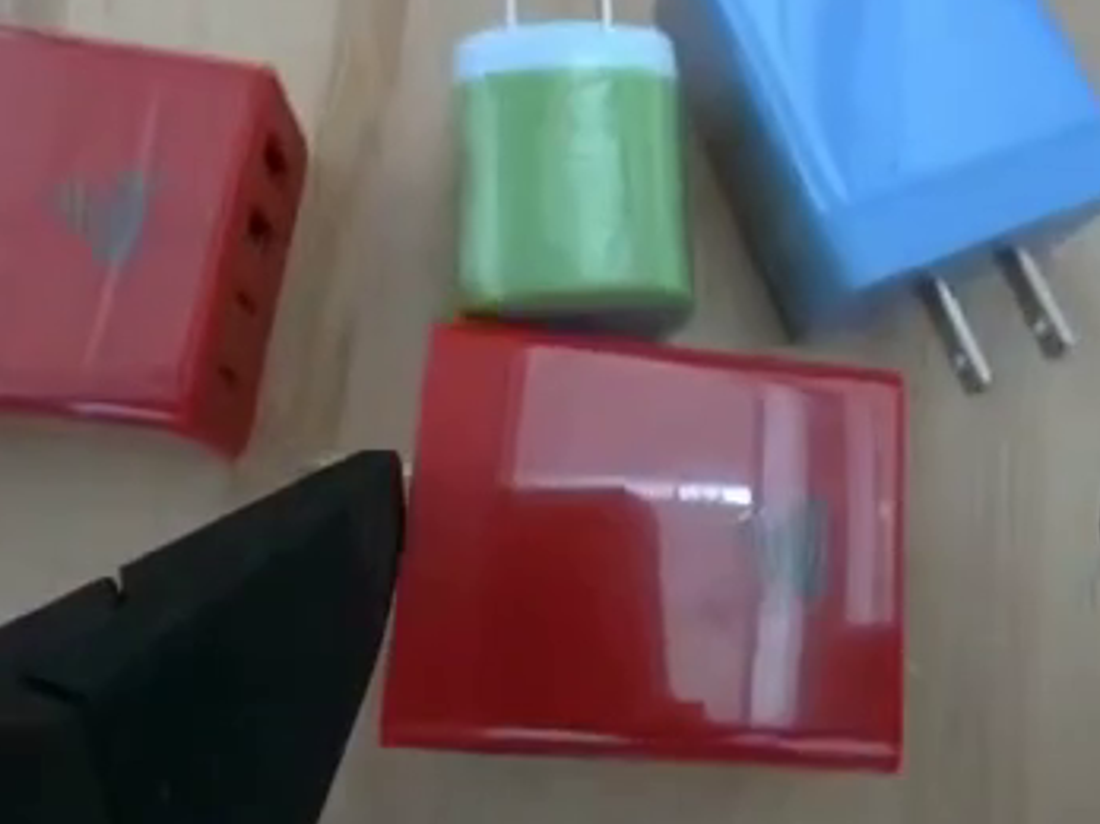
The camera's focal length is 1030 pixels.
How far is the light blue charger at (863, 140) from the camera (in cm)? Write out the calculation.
True size: about 4.8 cm
Opposite edges: (730, 202), (1069, 45)
Size in the image = sqrt((1069 - 730)^2 + (202 - 45)^2) = 374 px
Depth = focal length * true size / size in the image = 1030 * 4.8 / 374 = 13.2 cm
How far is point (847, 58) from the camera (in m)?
0.125
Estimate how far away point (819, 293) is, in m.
0.127
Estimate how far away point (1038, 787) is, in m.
0.133
